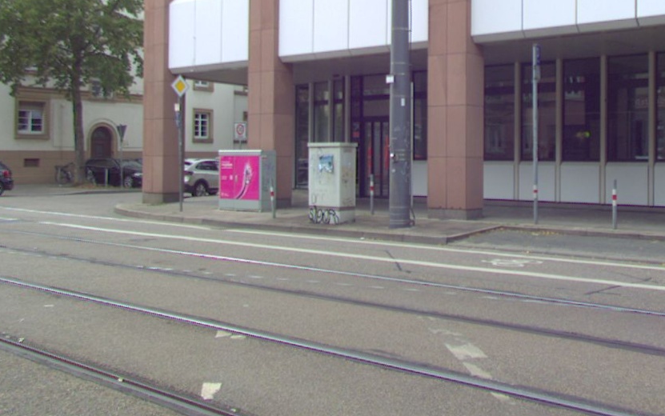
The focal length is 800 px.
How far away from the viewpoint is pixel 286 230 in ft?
56.1

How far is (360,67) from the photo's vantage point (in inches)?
837

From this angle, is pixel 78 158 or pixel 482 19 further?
pixel 78 158

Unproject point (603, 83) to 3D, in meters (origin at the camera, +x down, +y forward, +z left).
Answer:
(-2.88, 18.49, -6.52)

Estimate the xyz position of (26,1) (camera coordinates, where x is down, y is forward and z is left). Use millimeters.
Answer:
(-8853, 35734, 13355)

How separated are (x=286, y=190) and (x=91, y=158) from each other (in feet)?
86.1

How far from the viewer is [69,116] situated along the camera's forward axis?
43.0m

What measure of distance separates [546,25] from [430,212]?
240 inches

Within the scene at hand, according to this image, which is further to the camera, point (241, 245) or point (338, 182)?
point (338, 182)

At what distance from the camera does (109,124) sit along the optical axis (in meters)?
44.7

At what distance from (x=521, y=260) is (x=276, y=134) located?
9.91m

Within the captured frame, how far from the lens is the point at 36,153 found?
42012mm

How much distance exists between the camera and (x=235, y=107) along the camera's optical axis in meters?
53.1

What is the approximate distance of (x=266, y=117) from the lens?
20761 mm

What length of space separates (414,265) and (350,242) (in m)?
4.04

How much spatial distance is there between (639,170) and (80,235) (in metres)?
12.3

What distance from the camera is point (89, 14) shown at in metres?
35.0

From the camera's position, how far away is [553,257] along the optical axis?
12760mm

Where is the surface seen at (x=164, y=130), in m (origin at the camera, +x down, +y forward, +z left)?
(-2.25, 24.07, 4.91)

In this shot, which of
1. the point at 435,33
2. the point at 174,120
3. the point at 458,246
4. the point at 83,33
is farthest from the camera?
the point at 83,33

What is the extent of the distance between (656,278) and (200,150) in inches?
1661

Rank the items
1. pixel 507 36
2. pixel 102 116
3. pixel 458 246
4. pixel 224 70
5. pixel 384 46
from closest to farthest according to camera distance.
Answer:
pixel 458 246
pixel 507 36
pixel 384 46
pixel 224 70
pixel 102 116

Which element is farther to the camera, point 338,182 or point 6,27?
point 6,27
